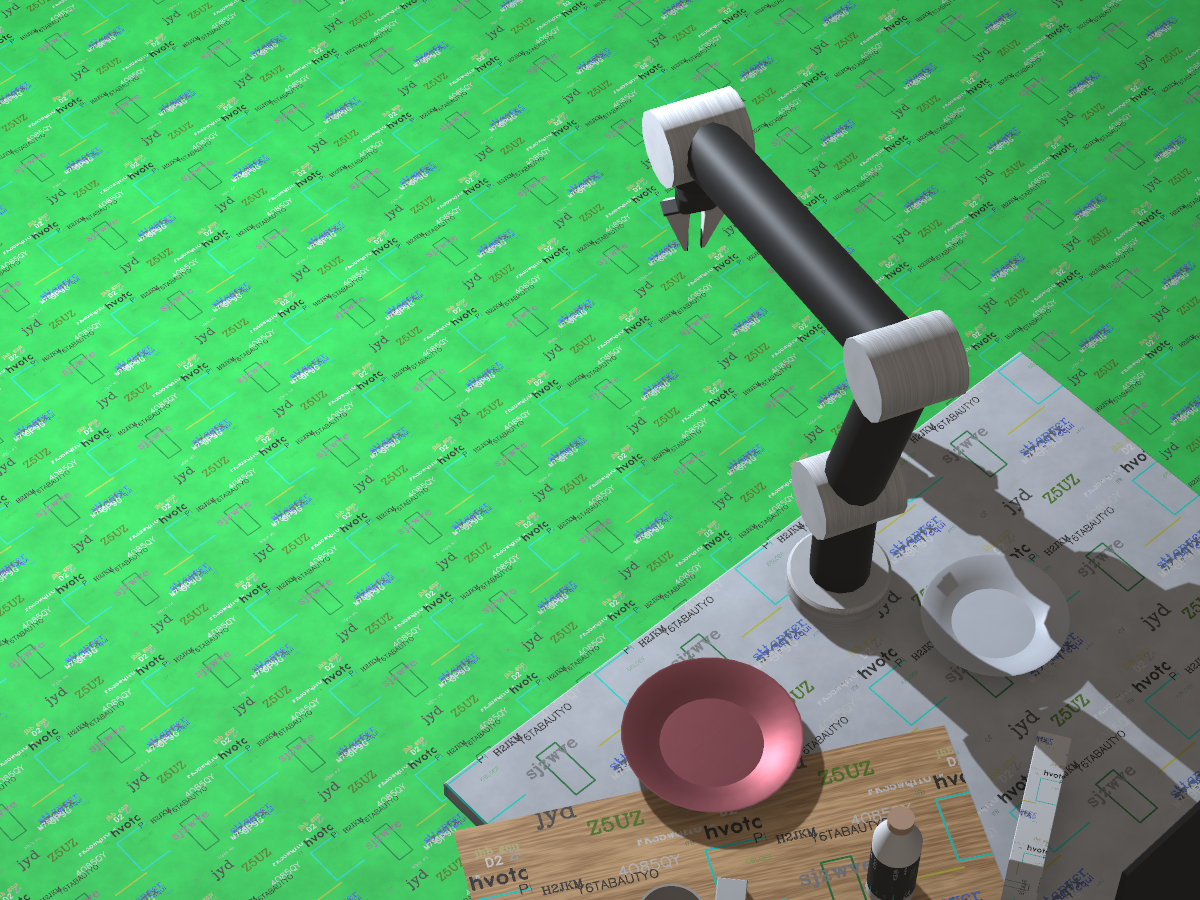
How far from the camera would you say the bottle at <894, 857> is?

3.9 m

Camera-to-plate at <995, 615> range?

4.2 m

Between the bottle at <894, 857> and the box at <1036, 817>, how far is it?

0.2 m

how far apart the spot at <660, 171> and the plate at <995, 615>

0.7 m

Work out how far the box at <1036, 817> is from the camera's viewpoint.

3.9 m

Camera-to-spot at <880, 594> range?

4.2 m

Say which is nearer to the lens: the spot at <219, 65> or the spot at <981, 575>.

the spot at <981, 575>

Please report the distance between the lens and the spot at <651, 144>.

4.1 m

